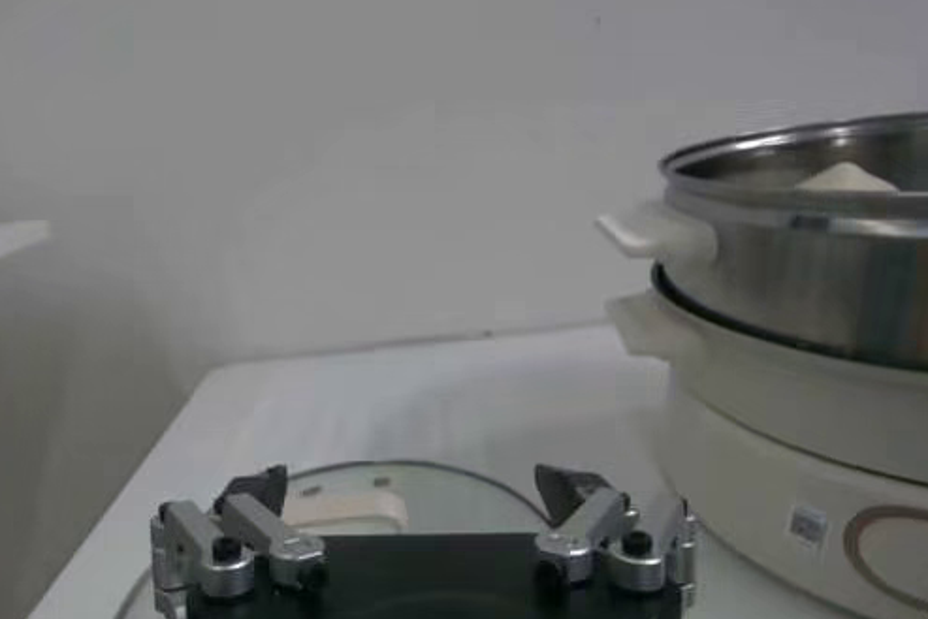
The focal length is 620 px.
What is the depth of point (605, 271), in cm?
69.7
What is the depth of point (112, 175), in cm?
69.1
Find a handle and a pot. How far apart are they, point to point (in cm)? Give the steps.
Handle: at (657, 232), depth: about 33.5 cm
Pot: at (832, 271), depth: about 26.8 cm
Offset across the image: about 5.5 cm
Depth offset = 33.5 - 26.8 = 6.7 cm
Distance = sqrt(offset across the image^2 + depth offset^2) = sqrt(5.5^2 + 6.7^2) = 8.7 cm
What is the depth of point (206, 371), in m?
0.77
